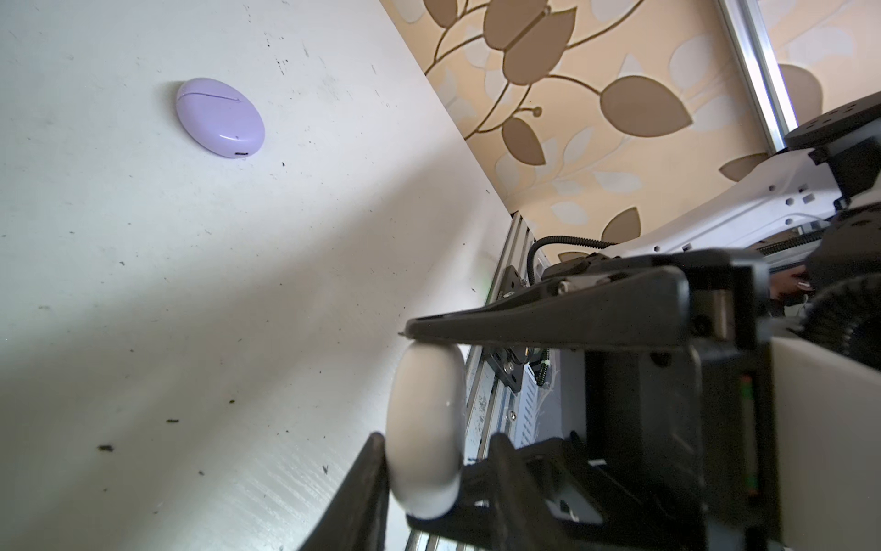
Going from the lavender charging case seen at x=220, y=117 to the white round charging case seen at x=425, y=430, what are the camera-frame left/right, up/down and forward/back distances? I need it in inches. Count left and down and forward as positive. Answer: (-5.4, +5.2, -4.7)
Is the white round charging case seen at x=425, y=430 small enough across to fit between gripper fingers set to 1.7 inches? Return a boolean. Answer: true
